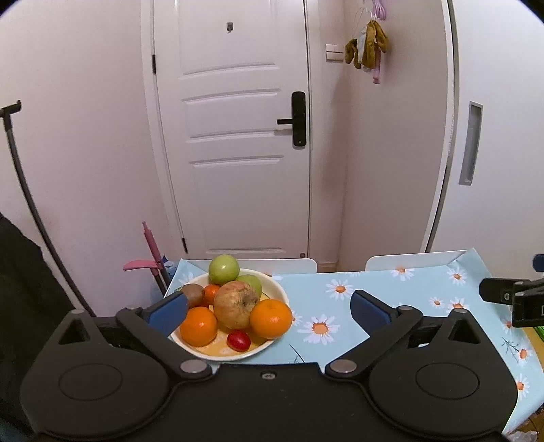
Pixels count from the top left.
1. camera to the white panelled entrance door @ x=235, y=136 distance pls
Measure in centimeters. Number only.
118.8
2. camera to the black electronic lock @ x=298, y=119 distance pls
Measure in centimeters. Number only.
111.7
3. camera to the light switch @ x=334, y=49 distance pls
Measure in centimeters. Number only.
93.1
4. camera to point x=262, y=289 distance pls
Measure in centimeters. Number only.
45.3
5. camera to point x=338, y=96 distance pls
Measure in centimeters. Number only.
105.5
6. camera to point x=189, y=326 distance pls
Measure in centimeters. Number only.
34.1
